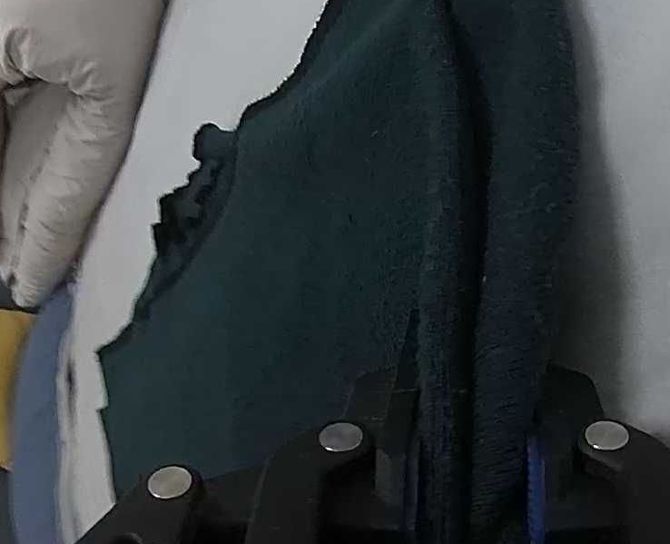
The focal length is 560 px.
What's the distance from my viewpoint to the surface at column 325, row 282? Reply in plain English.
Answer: The surface at column 325, row 282 has a depth from the camera of 6.9 inches.
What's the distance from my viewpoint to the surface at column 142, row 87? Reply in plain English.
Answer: The surface at column 142, row 87 has a depth from the camera of 27.8 inches.
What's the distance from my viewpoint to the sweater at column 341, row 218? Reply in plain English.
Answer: The sweater at column 341, row 218 has a depth from the camera of 6.7 inches.
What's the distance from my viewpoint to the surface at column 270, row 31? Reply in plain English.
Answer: The surface at column 270, row 31 has a depth from the camera of 12.0 inches.
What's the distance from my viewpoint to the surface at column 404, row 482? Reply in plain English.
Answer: The surface at column 404, row 482 has a depth from the camera of 3.1 inches.
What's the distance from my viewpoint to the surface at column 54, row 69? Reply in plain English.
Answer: The surface at column 54, row 69 has a depth from the camera of 23.1 inches.
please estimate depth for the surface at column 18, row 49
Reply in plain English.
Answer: Relative to the camera, the surface at column 18, row 49 sits at a depth of 22.3 inches.
